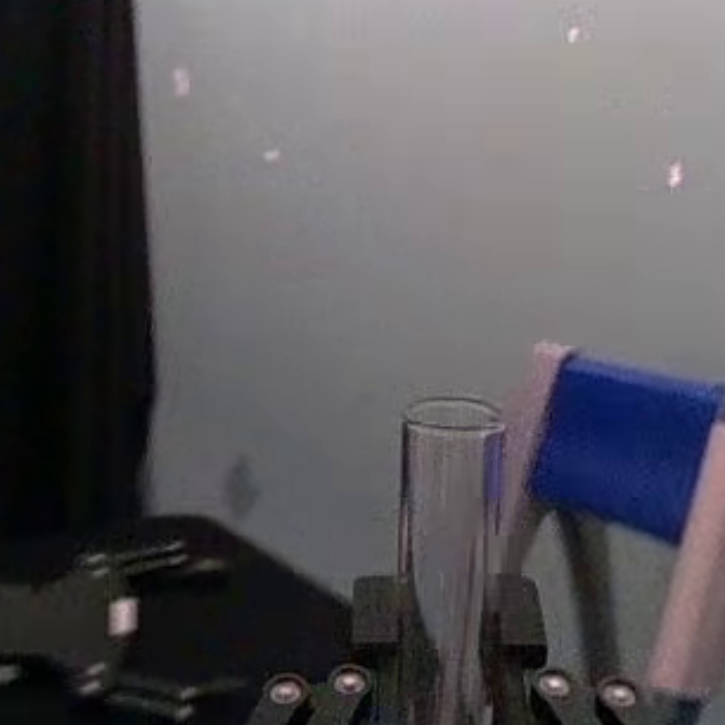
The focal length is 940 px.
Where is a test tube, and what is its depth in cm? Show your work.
Position in the image: (451, 437)
Edge pixels: (402, 593), (487, 597)
Size in pixels = √((487 − 402)² + (597 − 593)²) = 85 px
Real size ≈ 1.3 cm
Distance from the camera = focal length × real size / size in pixels = 940 × 1.3 / 85 = 14.4 cm
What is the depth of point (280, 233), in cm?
84.1
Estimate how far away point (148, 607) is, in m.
0.77
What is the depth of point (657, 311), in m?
0.53
